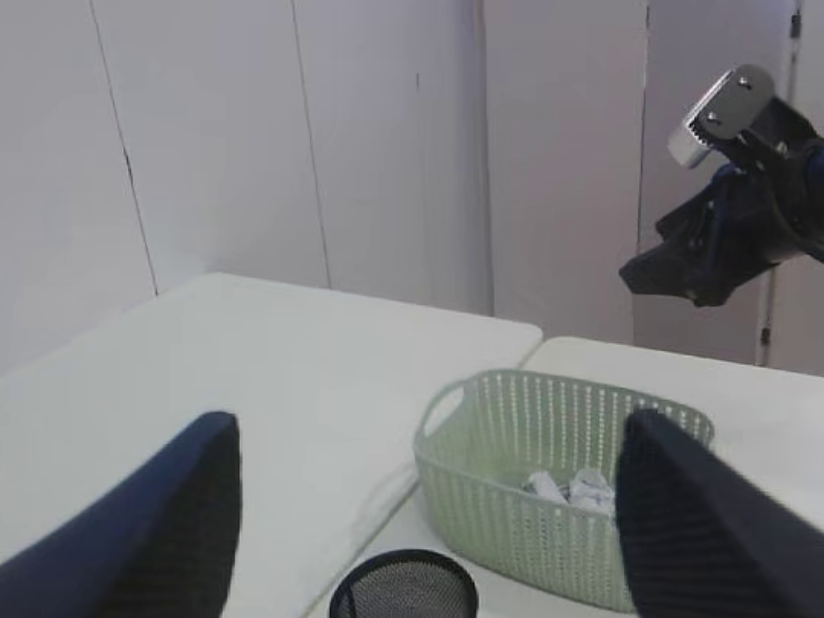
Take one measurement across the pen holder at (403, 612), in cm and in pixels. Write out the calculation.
True span ≈ 8.4 cm
Edges: (330, 602), (478, 602)
Apparent span = 478 − 330 = 148 px
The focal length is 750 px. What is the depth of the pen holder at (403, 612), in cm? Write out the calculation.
Depth = focal length × true span / apparent span = 750 × 8.4 / 148 = 42.6 cm
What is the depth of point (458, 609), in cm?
44.8
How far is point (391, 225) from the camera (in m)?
1.678
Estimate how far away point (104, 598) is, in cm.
7.2
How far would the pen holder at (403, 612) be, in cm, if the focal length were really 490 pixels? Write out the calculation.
Depth = focal length × true span / apparent span = 490 × 8.4 / 148 = 27.8 cm
